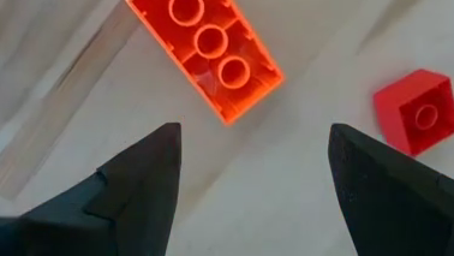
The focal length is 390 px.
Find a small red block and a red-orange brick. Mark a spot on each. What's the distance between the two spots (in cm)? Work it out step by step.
Small red block: at (418, 111), depth ≈ 18.8 cm
Red-orange brick: at (205, 35), depth ≈ 15.3 cm
Gap across the image ≈ 10.7 cm
Depth gap = 18.8 - 15.3 = 3.5 cm
Total distance = sqrt(gap across the image^2 + depth gap^2) = sqrt(10.7^2 + 3.5^2) = 11.3 cm
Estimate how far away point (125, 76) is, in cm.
16.7
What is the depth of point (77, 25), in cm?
15.6
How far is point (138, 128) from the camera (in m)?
0.174
